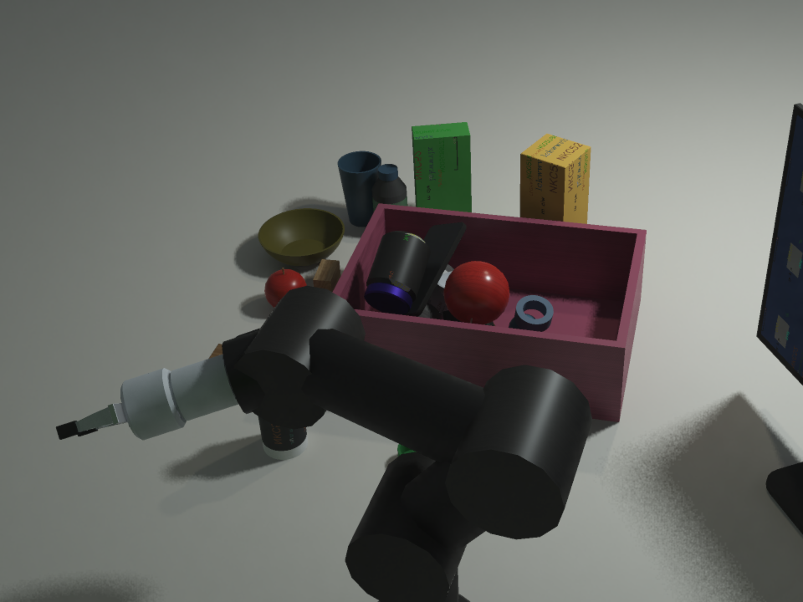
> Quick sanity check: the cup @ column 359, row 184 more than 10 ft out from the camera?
No.
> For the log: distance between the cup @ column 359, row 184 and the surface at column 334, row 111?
1.4 ft.
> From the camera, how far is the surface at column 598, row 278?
5.5 ft.
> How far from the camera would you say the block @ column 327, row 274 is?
5.6 ft.
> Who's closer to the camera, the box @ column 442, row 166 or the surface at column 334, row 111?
The box @ column 442, row 166.
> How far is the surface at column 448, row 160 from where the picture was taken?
5.8 ft.
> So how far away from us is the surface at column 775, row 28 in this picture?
7.8 ft.
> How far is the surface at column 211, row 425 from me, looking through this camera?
5.0 ft.
